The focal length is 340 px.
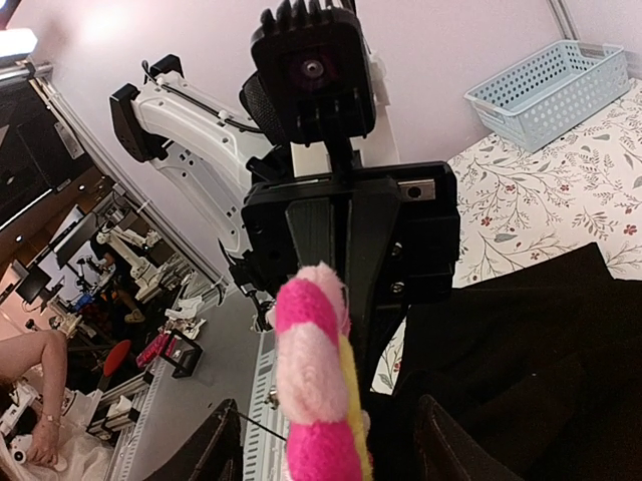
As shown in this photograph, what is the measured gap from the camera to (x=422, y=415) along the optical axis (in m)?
0.084

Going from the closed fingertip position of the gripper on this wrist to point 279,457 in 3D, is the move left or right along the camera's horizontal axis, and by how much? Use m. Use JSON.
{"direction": "left", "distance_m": 0.053}

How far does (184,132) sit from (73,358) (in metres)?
3.641

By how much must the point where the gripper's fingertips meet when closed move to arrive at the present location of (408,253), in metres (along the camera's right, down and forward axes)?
(0.038, -0.046, 0.059)

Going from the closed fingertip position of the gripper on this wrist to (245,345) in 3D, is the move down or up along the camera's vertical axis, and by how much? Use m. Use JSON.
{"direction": "down", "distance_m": 0.140}

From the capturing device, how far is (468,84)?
0.611m

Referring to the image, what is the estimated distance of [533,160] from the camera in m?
0.471

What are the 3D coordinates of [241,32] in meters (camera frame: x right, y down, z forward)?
(-0.155, -0.396, 0.561)

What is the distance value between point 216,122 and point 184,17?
0.441m

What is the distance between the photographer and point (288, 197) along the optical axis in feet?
0.473

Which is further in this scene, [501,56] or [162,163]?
[501,56]

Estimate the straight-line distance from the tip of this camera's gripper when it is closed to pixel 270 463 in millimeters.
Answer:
348

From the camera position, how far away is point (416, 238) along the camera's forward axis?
150mm

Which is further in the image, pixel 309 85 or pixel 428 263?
pixel 428 263

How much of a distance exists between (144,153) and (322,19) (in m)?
0.363

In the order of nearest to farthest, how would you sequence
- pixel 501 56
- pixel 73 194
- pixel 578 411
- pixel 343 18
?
pixel 343 18, pixel 578 411, pixel 501 56, pixel 73 194

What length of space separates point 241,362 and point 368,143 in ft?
1.672

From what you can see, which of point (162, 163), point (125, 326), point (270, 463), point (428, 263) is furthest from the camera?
point (125, 326)

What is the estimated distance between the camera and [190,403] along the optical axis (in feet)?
1.814

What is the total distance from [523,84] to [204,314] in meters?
0.915

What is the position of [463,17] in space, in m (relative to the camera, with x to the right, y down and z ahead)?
(0.280, -0.440, 0.540)

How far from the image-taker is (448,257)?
0.154m

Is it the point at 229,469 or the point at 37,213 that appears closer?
the point at 229,469

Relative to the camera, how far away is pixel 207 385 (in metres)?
0.565

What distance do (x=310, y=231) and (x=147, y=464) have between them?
2.060 ft

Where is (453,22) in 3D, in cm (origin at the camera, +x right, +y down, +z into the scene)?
(25.9, -42.8, 54.8)

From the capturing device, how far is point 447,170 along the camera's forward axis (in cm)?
14.6
